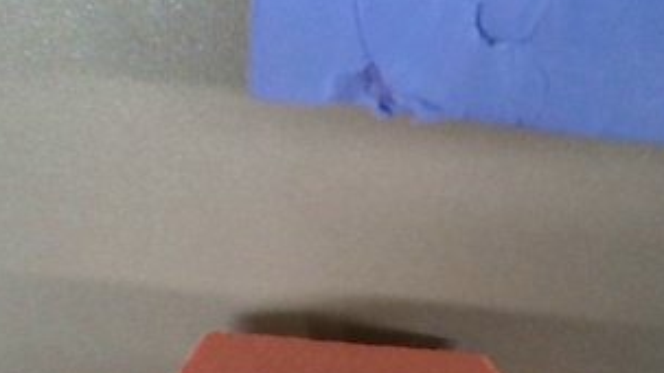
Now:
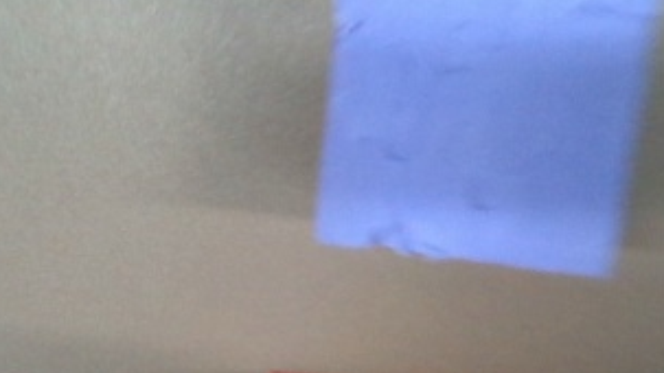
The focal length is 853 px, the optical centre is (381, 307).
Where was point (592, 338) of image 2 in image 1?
[640, 247]
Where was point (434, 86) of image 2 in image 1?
out of view
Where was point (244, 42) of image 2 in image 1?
out of view
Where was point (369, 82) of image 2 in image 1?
out of view
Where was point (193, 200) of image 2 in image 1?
[112, 71]
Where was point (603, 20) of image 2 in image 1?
out of view
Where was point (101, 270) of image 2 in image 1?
[0, 168]
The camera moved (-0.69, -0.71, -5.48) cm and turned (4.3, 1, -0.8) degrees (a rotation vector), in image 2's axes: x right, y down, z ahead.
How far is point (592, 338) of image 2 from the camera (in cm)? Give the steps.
In image 1: (640, 247)
Lens distortion: small
Without the rotation = (640, 247) rotated by (-4.3, -1, 0.8) degrees = (624, 315)
Parallax in x = 624 - 592 = 32 px
Pixels from centre = 624 - 381 = 243 px
Depth = (focal length * move right - pixels from centre * move ahead) / parallax = (853 * (-0.69) - 243 * (-5.48)) / 32 = (-588.57 - (-1331.64)) / 32 = 743.07 / 32 = 23.2 cm
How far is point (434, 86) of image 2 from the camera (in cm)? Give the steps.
In image 1: out of view, so can't triangulate
Depth by eye ≈ 16.7 cm
